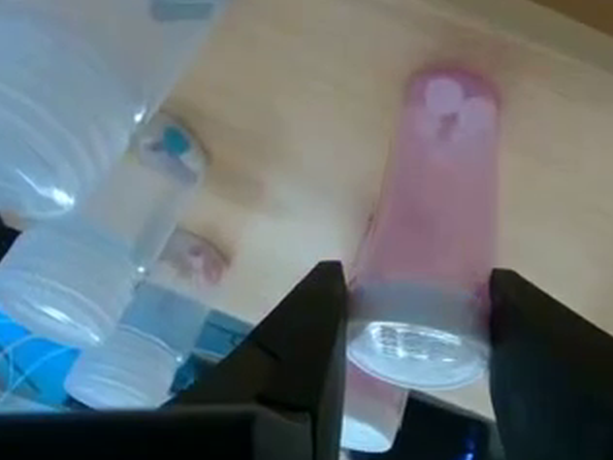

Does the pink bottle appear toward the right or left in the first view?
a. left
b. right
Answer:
b
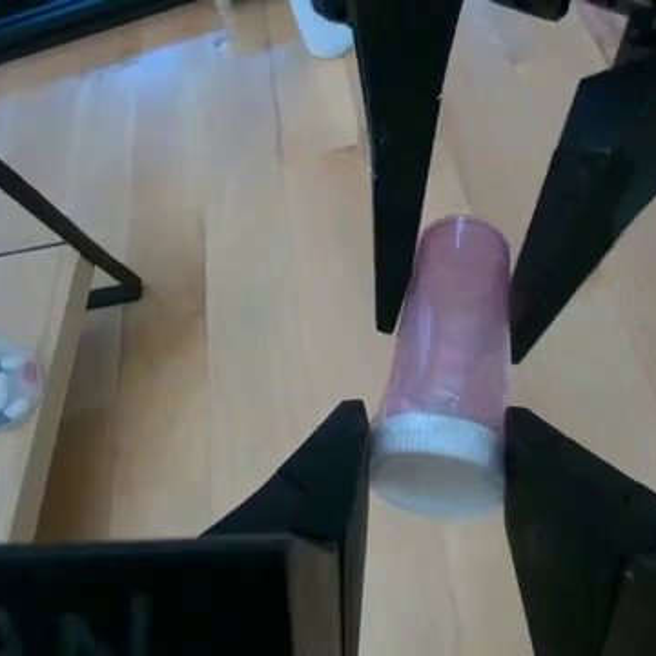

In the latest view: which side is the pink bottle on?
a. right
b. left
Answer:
a
